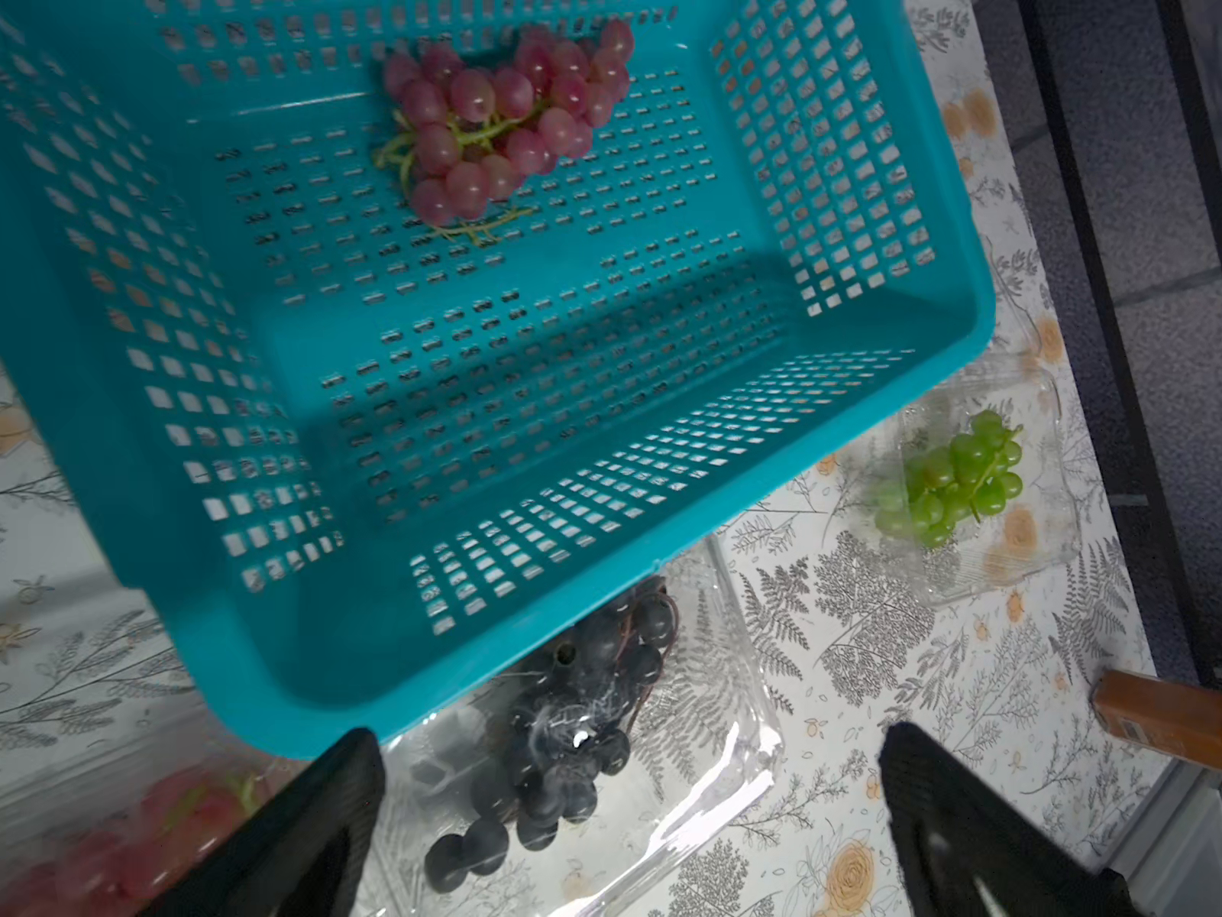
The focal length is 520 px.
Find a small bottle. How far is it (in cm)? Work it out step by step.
Location: (1190, 720)
Endpoints: (1186, 759), (1209, 689)
Apparent size = sqrt((1209 - 1186)**2 + (759 - 689)**2) = 74 px
Actual size ~ 5.4 cm
Depth = focal length * actual size / apparent size = 520 * 5.4 / 74 = 37.9 cm
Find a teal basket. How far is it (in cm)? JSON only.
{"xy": [385, 437], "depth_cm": 23.8}
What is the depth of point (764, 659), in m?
0.32
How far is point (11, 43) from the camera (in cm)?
14.2
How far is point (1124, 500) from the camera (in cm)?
52.7
